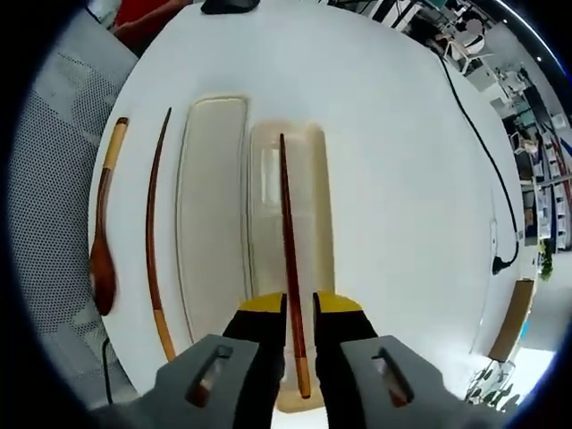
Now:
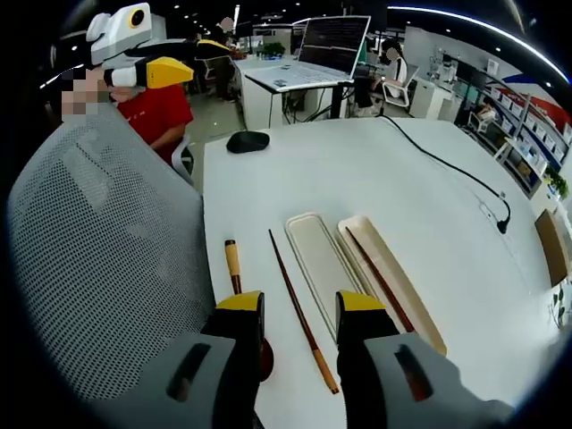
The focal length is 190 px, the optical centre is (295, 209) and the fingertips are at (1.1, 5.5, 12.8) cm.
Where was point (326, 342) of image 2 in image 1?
[173, 300]
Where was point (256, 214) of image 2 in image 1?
[172, 84]
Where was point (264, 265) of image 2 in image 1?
[139, 158]
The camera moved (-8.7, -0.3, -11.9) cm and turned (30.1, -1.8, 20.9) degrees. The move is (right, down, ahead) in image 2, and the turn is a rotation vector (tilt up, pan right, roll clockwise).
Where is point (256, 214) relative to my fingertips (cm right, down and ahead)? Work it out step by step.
Match in image 1: (172, 84)
Lens distortion: too large to triangulate
Depth: about 29.2 cm
Right of the camera = (x - centre x) * depth / focal length = (256 - 295) * 29.2 / 190 = -6.0 cm
Down from the camera = (y - centre y) * depth / focal length = (214 - 209) * 29.2 / 190 = 0.8 cm
From the fingertips = (right, down, depth) - fingertips = (-6.0, 0.8, 29.2) - (1.1, 5.5, 12.8) = (-7.1, -4.7, 16.4) cm
Between the fingers? no
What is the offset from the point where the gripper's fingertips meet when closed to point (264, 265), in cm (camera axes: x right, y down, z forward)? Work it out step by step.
Match in image 1: (139, 158)
Lens distortion: too large to triangulate
Depth: about 23.6 cm
Right of the camera: about -3.9 cm
Down from the camera: about 7.3 cm
From the fingertips = (right, down, depth) - fingertips = (-3.9, 7.3, 23.6) - (1.1, 5.5, 12.8) = (-5.0, 1.8, 10.8) cm
Between the fingers? no
